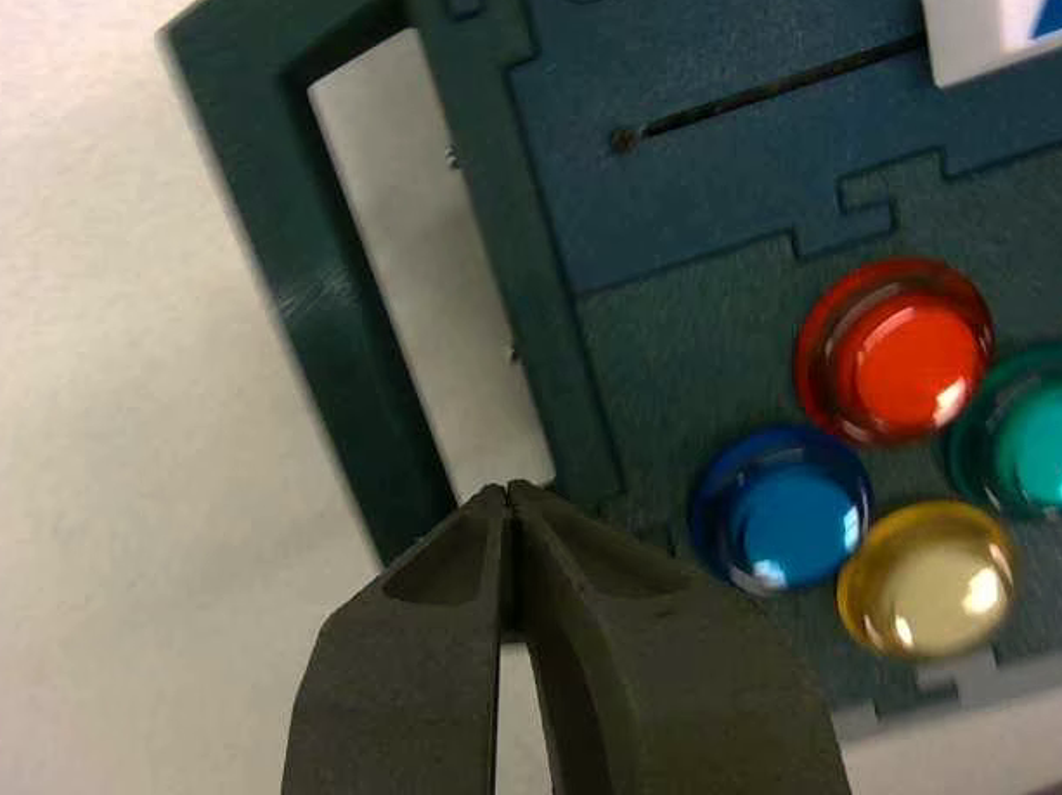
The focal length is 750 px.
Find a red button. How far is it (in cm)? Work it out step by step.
Position in the image: (894, 343)
Edges: (797, 350), (990, 350)
Size in the image = 990 - 797 = 193 px
Actual size: about 3.0 cm
Distance from the camera = focal length * actual size / size in the image = 750 * 3.0 / 193 = 11.7 cm
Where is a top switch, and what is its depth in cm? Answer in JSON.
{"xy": [1012, 11], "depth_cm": 9.8}
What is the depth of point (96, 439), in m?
0.219
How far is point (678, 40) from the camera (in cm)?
11.2
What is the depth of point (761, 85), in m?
0.114
